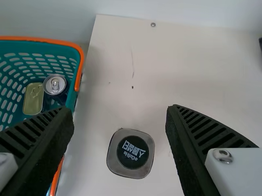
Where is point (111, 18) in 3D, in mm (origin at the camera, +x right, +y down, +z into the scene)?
(-58, -230, 473)

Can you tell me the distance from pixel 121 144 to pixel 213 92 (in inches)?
10.39

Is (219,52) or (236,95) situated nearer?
(236,95)

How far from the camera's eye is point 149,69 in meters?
0.419

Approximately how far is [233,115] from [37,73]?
1.859 feet

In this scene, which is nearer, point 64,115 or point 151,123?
point 64,115

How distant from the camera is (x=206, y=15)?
448 mm

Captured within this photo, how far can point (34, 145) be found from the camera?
7.8 centimetres

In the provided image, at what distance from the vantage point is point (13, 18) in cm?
50.8

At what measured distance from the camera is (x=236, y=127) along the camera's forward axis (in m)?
0.374

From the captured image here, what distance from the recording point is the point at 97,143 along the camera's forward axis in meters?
0.347

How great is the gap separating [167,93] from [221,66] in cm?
17.6

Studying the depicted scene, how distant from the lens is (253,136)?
0.368m

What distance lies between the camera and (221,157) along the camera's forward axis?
0.211 ft

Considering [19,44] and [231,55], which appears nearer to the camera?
[19,44]

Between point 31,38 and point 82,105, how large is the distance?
0.687 ft

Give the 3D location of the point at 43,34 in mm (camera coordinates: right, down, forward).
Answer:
(-312, -219, 562)
